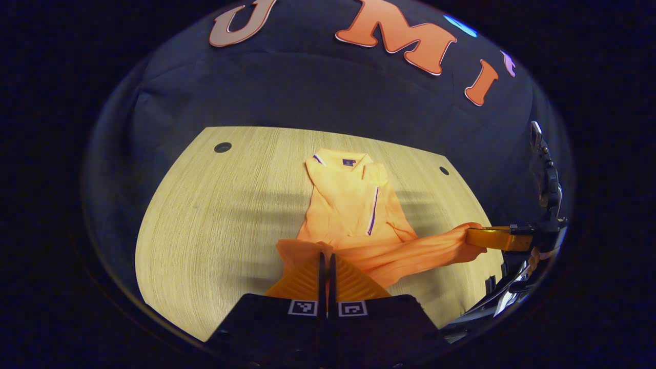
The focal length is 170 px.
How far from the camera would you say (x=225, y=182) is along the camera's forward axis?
0.32 meters

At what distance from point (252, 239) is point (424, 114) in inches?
25.50

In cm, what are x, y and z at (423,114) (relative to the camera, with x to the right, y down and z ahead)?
(33.5, -30.2, 45.2)

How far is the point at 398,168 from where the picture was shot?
0.48 meters

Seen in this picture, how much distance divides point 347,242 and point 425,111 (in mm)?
540

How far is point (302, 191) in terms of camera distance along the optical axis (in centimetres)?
34.8

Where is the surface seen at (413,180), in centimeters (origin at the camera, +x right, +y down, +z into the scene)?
(26.1, -3.3, 45.6)

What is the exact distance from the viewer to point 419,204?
385 mm

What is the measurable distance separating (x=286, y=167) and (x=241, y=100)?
0.32 metres

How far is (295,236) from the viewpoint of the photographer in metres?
0.27

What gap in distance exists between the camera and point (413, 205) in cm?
37.4

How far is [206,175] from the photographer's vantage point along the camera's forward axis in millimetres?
320

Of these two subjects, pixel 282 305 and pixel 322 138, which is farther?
pixel 322 138

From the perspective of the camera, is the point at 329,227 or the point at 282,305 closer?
the point at 282,305

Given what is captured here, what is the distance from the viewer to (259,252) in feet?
0.78

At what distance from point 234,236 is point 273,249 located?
78 millimetres

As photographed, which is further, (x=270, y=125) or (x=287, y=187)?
(x=270, y=125)

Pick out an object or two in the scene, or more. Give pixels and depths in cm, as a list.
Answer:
- desk (215, 216): 26.1 cm
- collar (341, 160): 43.8 cm
